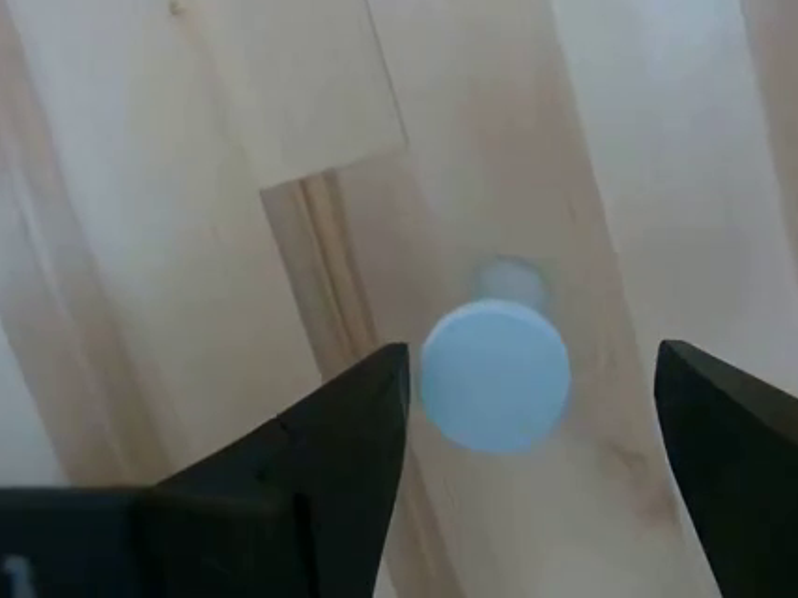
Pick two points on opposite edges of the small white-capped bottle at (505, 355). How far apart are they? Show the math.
Actual size ≈ 2.6 cm
Opposite edges: (421, 355), (569, 355)
Size in pixels = 569 − 421 = 148 px
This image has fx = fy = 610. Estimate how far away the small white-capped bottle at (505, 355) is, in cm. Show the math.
Distance = focal length × actual size / size in pixels = 610 × 2.6 / 148 = 10.7 cm
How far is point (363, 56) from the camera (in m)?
0.157
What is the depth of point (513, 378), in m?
0.105
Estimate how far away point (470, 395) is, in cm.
10.6
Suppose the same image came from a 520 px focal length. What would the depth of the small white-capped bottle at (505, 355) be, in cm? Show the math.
Distance = focal length × actual size / size in pixels = 520 × 2.6 / 148 = 9.1 cm
